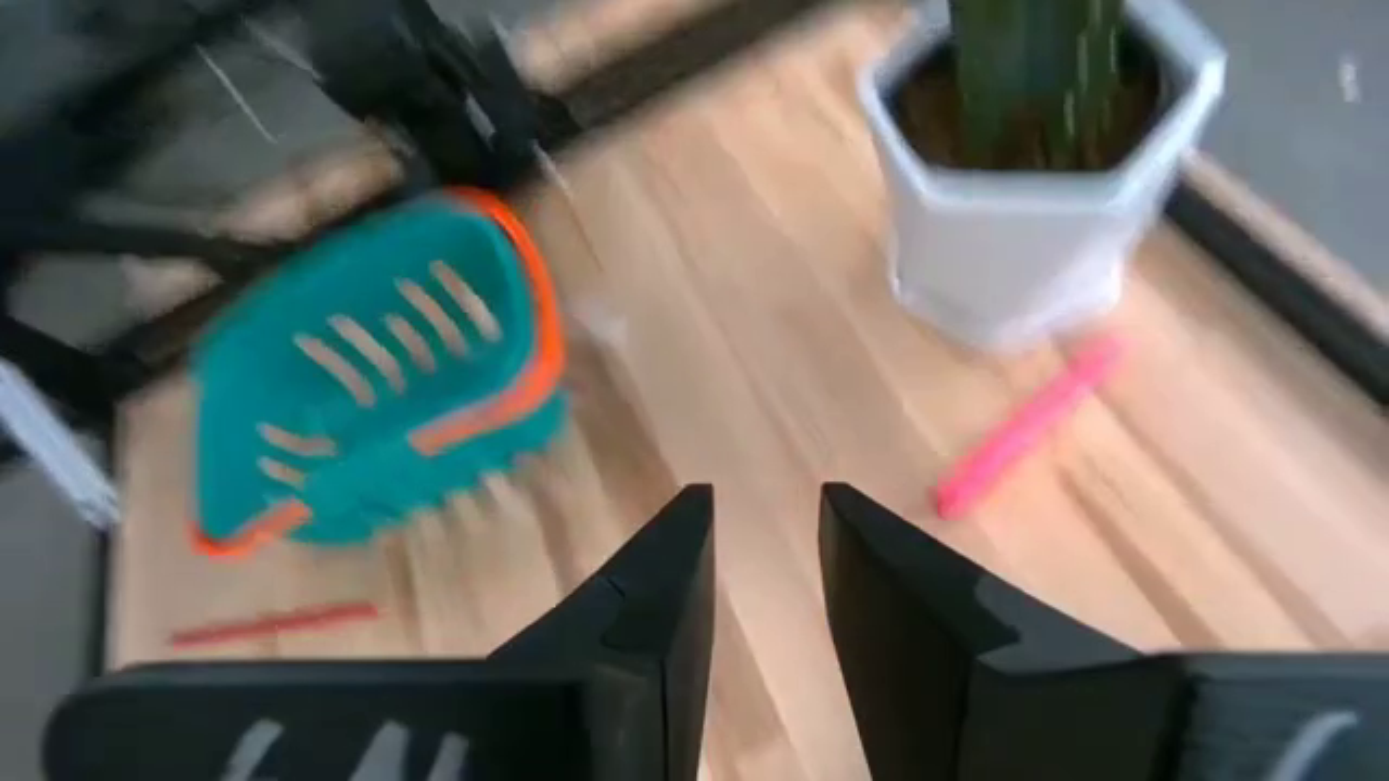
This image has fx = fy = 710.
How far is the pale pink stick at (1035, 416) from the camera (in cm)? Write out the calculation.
Actual size ~ 13.8 cm
Opposite edges: (936, 511), (1117, 338)
Size in the image = sqrt((1117 - 936)**2 + (511 - 338)**2) = 250 px
Distance = focal length * actual size / size in the image = 710 * 13.8 / 250 = 39.2 cm
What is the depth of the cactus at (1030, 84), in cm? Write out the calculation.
Actual size ~ 6.4 cm
Opposite edges: (958, 84), (1118, 84)
Size in the image = 1118 - 958 = 160 px
Distance = focal length * actual size / size in the image = 710 * 6.4 / 160 = 28.4 cm
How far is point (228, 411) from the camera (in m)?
0.434
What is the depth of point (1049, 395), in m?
0.378
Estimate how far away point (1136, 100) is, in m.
0.299
